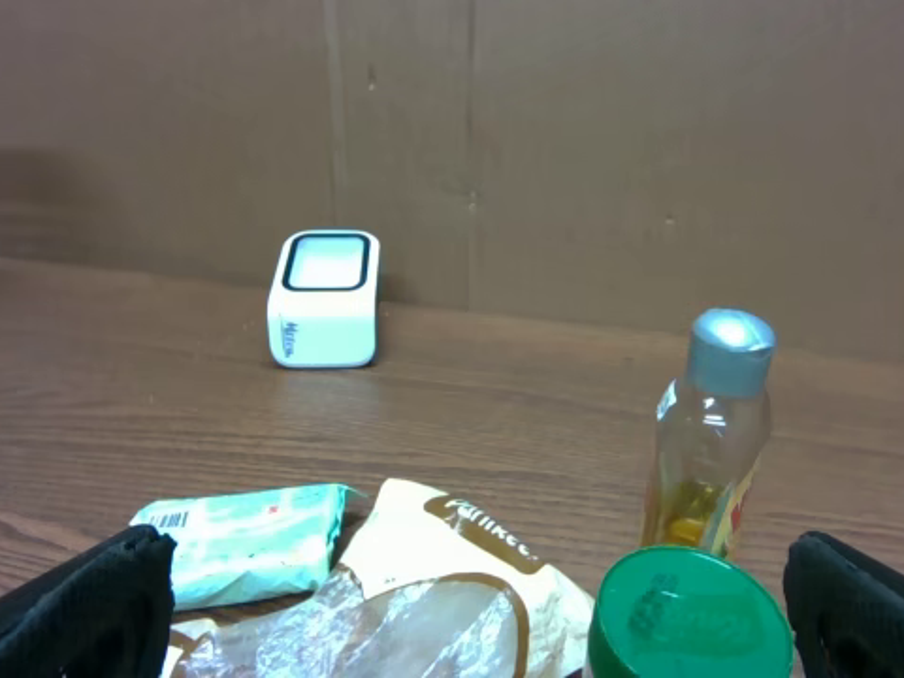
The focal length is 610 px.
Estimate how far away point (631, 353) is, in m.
0.569
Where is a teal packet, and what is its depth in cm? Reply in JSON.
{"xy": [255, 537], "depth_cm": 31.2}
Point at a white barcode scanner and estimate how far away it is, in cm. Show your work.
Position in the image: (324, 279)
Endpoints: (268, 298), (375, 298)
Apparent span = 375 − 268 = 107 px
Physical span ≈ 8.9 cm
Distance = focal length × physical span ÷ apparent span = 610 × 8.9 ÷ 107 = 50.7 cm
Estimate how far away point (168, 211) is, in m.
0.699
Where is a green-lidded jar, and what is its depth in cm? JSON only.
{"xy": [690, 620], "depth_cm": 20.6}
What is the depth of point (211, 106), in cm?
63.2
